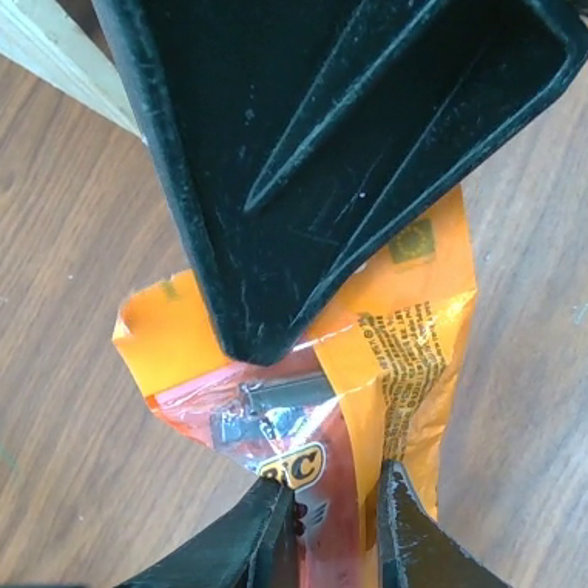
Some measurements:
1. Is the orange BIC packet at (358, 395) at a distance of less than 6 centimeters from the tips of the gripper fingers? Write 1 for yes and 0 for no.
1
